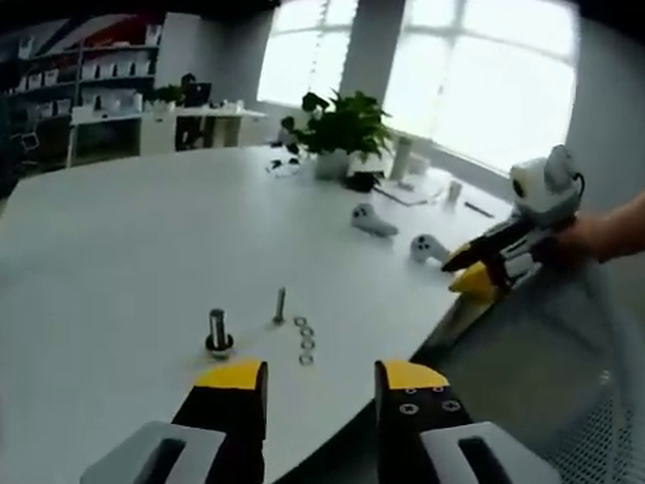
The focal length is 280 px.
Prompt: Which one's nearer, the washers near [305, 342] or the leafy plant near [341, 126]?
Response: The washers are nearer the lens.

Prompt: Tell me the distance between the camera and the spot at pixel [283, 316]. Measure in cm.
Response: Maybe 40.4 centimeters.

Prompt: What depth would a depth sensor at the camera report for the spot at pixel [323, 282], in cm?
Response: Maybe 50.1 centimeters.

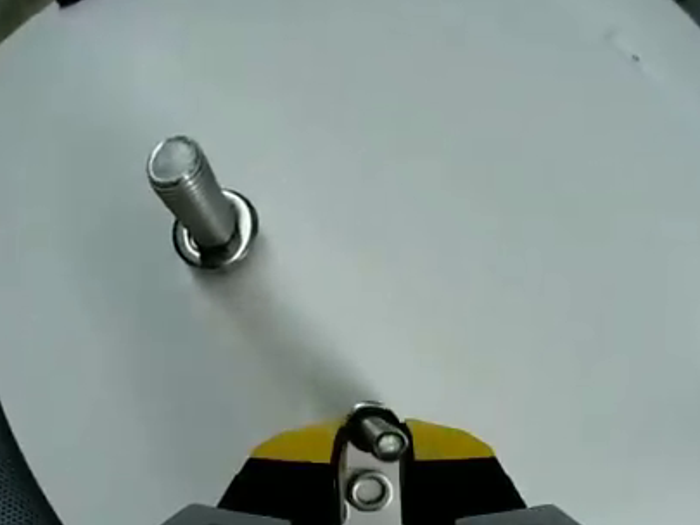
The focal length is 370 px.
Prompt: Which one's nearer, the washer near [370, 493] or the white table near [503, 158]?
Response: The washer is nearer the lens.

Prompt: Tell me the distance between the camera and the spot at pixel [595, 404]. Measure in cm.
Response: Maybe 14.6 centimeters.

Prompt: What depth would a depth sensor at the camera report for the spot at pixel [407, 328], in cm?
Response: Maybe 15.3 centimeters.

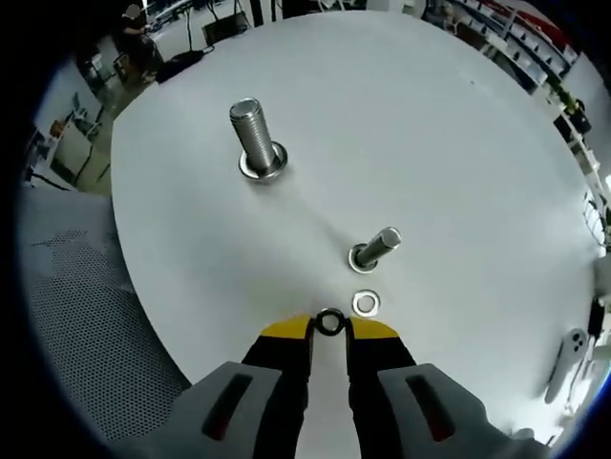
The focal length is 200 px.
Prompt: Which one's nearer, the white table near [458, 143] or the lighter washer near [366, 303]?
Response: The lighter washer is nearer the lens.

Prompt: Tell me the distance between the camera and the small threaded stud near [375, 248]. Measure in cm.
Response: Maybe 8.8 centimeters.

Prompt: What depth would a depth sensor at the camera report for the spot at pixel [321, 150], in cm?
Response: Maybe 16.1 centimeters.

